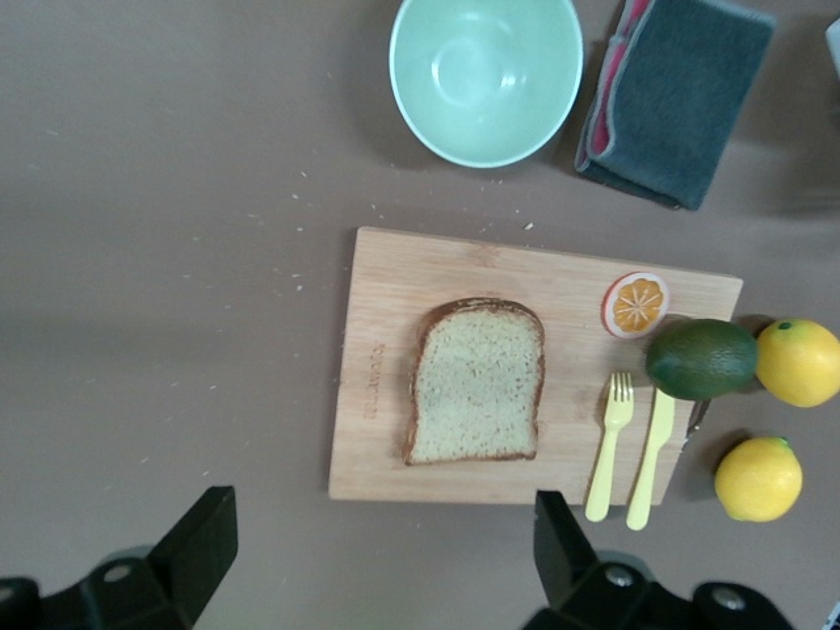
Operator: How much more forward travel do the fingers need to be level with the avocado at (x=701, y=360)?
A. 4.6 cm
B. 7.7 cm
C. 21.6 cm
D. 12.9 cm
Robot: C
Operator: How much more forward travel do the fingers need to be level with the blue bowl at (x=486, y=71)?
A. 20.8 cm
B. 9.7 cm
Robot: A
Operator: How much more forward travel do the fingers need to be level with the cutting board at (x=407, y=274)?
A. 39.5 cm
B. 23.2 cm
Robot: B
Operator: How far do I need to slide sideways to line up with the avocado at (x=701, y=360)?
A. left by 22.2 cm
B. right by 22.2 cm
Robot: B
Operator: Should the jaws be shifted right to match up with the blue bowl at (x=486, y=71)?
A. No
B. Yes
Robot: B
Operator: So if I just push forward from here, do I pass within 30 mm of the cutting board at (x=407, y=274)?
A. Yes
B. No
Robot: B
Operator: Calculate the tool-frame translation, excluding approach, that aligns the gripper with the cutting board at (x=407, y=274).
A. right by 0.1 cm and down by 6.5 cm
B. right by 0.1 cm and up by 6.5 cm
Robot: B
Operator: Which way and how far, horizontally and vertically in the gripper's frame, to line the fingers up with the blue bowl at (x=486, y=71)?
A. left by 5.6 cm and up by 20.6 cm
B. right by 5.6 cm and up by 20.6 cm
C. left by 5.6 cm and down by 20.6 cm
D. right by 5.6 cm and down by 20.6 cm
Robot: B
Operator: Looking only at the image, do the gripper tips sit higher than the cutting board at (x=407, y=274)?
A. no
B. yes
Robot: A
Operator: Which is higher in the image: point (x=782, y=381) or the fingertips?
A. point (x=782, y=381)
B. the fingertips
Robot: A
